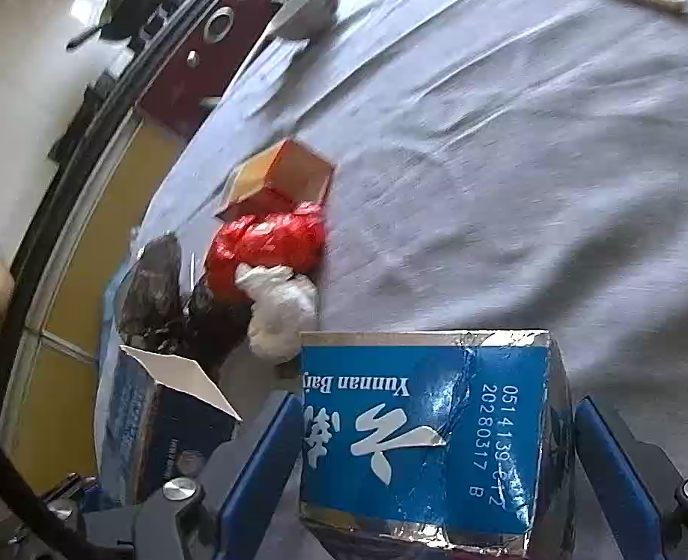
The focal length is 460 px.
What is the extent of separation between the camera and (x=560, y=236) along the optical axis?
0.578 feet

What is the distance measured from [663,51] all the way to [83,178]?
78.7 centimetres

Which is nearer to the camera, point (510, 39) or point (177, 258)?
point (510, 39)

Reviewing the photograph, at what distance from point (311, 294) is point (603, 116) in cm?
18.7

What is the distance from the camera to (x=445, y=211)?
234mm

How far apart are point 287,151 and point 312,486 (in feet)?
0.808

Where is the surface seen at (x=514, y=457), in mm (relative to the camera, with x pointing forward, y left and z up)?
(86, -34, -38)

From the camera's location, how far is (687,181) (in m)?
0.141

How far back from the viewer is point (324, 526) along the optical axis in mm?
103

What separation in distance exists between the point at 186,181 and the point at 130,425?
56.1 cm

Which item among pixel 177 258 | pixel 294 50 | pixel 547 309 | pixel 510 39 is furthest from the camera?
pixel 294 50

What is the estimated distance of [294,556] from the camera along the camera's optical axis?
0.205 m

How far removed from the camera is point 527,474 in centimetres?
8.3

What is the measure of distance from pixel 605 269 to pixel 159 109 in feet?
2.746

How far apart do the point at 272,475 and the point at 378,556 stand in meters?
0.035

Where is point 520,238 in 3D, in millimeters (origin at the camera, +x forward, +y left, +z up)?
(191, -77, 18)

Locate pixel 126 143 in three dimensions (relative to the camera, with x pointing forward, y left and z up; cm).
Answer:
(73.7, 39.9, 23.6)

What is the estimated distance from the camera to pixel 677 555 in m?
0.052

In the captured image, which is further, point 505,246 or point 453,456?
point 505,246

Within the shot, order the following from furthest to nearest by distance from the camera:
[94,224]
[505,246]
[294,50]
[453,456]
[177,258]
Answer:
[94,224], [294,50], [177,258], [505,246], [453,456]

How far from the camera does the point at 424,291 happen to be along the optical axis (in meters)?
0.220

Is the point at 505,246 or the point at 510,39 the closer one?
the point at 505,246

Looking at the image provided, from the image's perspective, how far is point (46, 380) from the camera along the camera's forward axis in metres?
0.590
